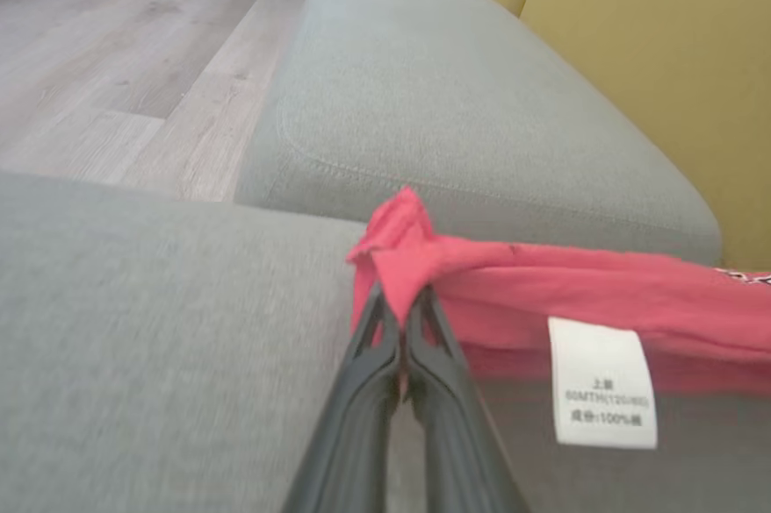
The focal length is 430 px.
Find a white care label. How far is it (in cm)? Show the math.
Position in the image: (603, 381)
Edge pixels: (600, 326), (607, 447)
Size in pixels = √((607 - 600)² + (447 - 326)²) = 121 px
Real size ≈ 3.1 cm
Depth = focal length · real size / size in pixels = 430 · 3.1 / 121 = 11.0 cm
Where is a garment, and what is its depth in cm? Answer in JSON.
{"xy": [628, 295], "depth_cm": 12.6}
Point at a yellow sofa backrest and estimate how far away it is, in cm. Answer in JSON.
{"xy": [760, 71], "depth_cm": 53.2}
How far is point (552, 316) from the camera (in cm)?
12.1
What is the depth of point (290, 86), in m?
0.474
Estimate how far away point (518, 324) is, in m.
0.120
